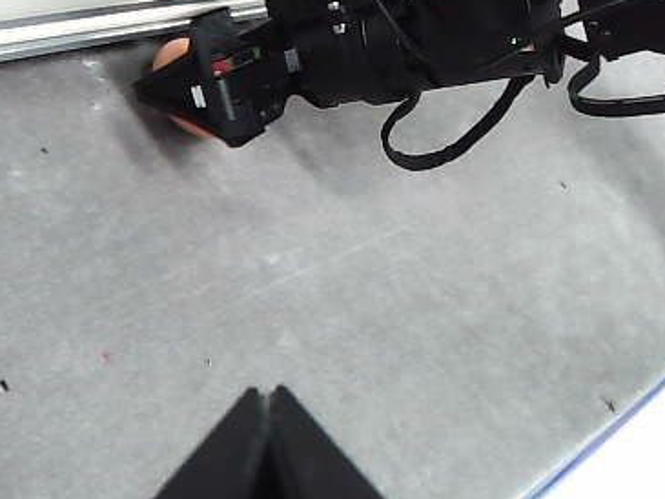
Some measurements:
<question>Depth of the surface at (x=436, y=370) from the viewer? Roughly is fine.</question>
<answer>0.43 metres</answer>
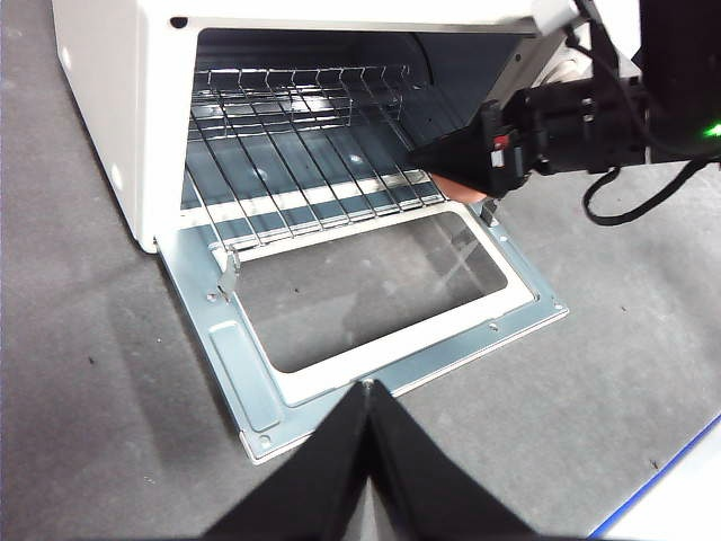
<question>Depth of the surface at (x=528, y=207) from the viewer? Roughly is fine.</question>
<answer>0.58 metres</answer>
